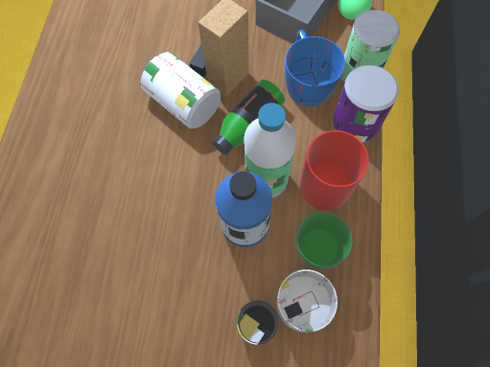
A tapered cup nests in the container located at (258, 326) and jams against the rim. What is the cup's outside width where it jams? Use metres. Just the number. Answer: 0.050
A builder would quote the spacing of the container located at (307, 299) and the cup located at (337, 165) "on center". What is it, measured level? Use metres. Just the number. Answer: 0.174
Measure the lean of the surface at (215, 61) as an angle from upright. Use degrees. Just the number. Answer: 0
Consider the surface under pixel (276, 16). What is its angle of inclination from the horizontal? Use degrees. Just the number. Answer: 90
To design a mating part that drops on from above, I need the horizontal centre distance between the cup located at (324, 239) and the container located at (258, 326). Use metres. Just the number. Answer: 0.134
